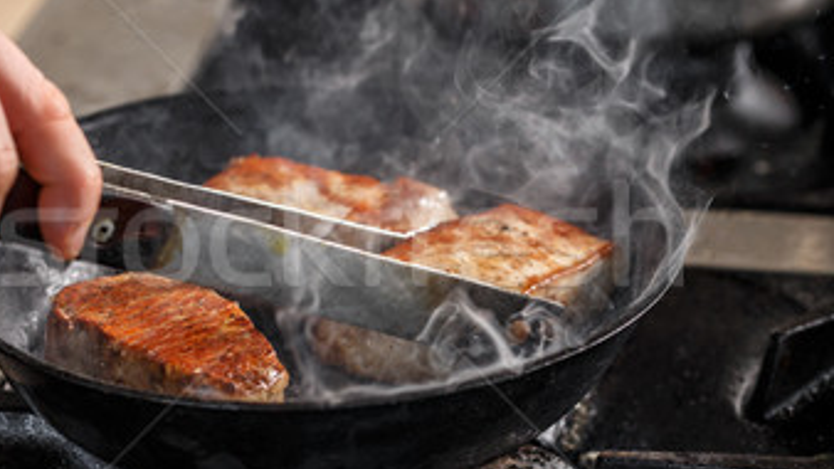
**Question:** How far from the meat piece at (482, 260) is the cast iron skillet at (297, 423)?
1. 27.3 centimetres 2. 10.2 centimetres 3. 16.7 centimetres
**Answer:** 3.

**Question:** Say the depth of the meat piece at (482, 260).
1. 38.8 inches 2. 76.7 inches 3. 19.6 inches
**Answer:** 1.

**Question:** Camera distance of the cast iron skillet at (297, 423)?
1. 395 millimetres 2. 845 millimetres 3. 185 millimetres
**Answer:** 2.

